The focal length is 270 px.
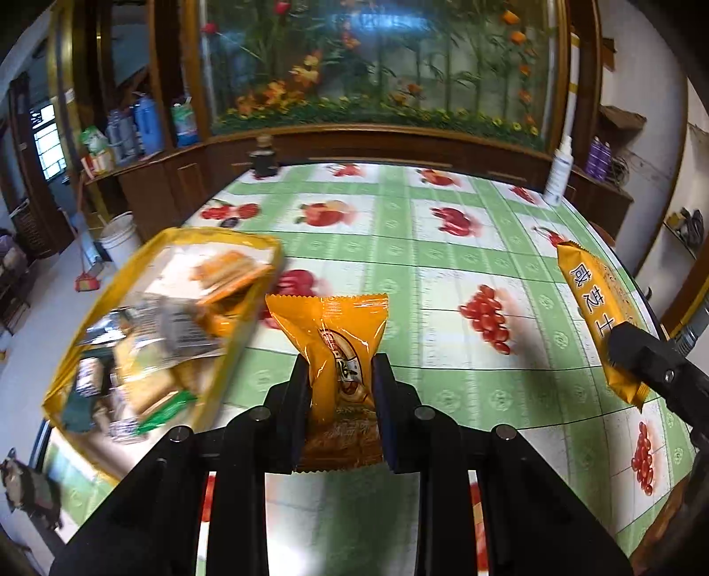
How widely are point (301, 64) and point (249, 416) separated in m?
1.344

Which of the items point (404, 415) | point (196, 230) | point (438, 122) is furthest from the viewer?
point (438, 122)

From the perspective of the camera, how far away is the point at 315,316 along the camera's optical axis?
0.119 m

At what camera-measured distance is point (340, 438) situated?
0.319 ft

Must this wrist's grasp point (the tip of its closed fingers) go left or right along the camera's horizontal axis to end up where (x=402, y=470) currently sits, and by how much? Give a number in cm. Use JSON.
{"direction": "right", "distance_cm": 1.7}

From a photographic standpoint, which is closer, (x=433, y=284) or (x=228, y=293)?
(x=228, y=293)

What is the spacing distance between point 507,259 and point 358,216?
0.230 m

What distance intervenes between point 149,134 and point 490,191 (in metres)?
1.661

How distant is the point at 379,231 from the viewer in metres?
0.373

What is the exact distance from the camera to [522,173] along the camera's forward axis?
1054 millimetres

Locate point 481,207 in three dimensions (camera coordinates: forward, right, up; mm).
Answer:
(439, 257, 153)

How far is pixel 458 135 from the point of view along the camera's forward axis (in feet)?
3.305

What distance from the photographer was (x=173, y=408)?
0.161 m

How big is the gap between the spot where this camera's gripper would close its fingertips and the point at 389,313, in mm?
145

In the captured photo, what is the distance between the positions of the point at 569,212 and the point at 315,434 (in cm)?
68.5

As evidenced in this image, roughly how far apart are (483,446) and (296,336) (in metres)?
0.083

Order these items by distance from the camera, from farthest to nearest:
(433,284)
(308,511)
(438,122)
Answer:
(438,122) → (433,284) → (308,511)

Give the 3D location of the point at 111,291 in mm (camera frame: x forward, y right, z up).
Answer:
(239, -271, -1)

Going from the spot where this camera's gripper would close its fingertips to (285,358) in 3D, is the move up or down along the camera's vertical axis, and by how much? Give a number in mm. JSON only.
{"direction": "down", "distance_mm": 25}

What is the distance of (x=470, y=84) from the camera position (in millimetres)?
904

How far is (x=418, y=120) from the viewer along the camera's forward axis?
1042 millimetres

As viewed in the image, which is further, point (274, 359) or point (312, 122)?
point (312, 122)

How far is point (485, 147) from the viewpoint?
39.89 inches

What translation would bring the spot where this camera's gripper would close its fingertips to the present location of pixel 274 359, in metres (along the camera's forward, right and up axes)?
(0.101, -0.058, -0.026)

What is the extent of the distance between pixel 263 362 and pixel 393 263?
0.186 metres

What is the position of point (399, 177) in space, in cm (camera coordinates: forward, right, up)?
(52.3, 12.1, 23.3)

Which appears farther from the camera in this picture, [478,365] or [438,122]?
[438,122]
